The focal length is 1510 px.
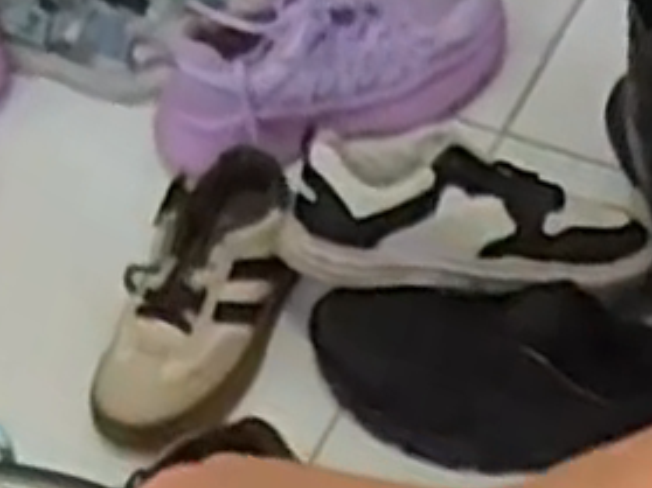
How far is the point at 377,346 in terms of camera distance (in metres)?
0.859

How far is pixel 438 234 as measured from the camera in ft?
2.859

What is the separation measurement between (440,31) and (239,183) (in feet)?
0.609

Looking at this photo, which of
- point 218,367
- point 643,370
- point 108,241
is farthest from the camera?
point 108,241

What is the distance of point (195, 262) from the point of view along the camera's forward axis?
2.997ft

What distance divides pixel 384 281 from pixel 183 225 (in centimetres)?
13.4

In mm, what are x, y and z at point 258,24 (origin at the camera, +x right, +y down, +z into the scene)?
(-45, -147, 1009)

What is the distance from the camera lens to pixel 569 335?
0.813 metres

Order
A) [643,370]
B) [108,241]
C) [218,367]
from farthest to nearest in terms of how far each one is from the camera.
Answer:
[108,241], [218,367], [643,370]

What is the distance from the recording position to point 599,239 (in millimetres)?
883

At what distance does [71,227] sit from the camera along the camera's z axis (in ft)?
3.298

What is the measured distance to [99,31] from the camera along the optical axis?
3.490ft

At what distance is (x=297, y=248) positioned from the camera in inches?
35.34

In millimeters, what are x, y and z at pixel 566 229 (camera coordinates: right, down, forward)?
(141, -8, 881)

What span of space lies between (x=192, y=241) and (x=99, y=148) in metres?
0.175

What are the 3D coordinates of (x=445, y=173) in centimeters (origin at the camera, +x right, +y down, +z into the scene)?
(6.9, -4.0, 86.7)

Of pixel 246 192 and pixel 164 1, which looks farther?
pixel 164 1

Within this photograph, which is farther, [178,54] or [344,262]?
[178,54]

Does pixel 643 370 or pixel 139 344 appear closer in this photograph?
pixel 643 370

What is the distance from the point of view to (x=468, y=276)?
0.873 metres

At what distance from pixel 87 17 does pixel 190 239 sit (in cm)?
22.9

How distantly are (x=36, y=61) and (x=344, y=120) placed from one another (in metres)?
0.243

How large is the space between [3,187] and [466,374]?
362 mm
